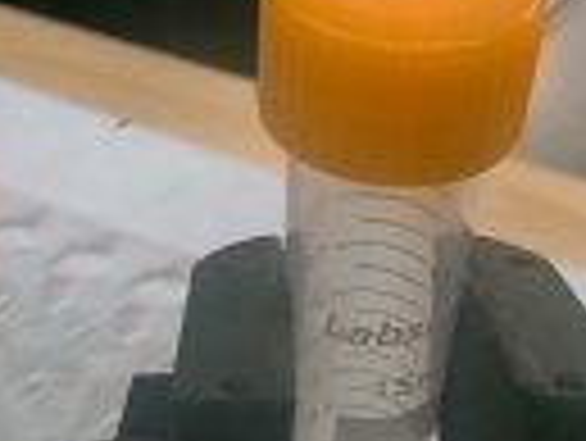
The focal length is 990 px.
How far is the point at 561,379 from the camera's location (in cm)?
7.7

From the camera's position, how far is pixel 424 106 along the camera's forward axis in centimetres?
6.2

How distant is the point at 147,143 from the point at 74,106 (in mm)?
48

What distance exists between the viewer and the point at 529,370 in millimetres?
77

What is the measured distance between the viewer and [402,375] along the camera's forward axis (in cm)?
8.3

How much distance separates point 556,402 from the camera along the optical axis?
0.243 feet

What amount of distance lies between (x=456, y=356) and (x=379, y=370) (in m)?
0.013

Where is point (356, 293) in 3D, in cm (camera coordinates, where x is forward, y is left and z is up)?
(7.6, -0.5, -0.6)

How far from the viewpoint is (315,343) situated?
0.082m

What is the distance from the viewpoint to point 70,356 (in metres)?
0.233

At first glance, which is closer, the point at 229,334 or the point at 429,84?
the point at 429,84

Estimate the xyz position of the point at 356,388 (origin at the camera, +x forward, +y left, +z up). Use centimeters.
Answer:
(8.4, -0.5, -1.5)

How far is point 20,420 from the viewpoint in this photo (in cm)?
21.7

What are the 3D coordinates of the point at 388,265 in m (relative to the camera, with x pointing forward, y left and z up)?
(0.073, -0.007, -0.003)

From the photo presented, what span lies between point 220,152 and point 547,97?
5.403ft

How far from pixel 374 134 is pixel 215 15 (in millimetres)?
1479

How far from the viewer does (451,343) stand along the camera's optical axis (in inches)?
3.68

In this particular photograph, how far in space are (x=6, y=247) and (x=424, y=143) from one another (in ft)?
0.739

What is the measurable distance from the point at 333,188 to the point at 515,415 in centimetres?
2.4
